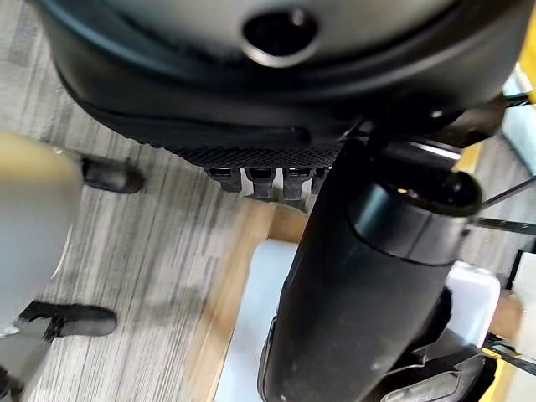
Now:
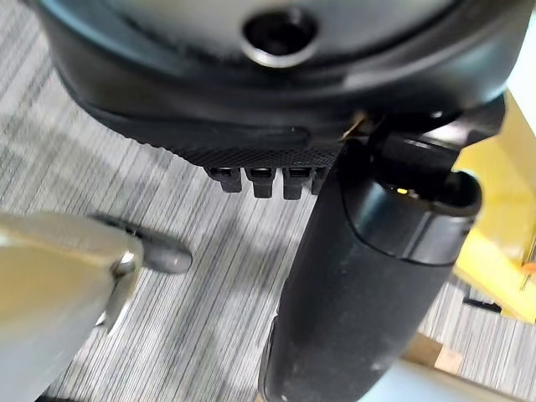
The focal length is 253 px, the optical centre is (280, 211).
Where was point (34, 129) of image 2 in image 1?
out of view
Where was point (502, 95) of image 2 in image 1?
on the gripper
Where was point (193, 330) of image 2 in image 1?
[132, 239]
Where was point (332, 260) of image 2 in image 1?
on the gripper
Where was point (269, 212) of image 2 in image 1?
hidden
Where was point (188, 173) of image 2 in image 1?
hidden
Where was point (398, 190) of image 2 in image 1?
on the gripper
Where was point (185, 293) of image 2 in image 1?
[117, 208]
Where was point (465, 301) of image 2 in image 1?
hidden
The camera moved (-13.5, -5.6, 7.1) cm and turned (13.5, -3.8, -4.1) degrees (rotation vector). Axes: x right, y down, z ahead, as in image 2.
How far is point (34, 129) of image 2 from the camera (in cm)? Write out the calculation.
In image 1: out of view, so can't triangulate
Estimated depth ≈ 38.9 cm
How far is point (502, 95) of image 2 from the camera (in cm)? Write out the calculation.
In image 1: it moves with the camera, so can't triangulate
Estimated depth ≈ 4.9 cm
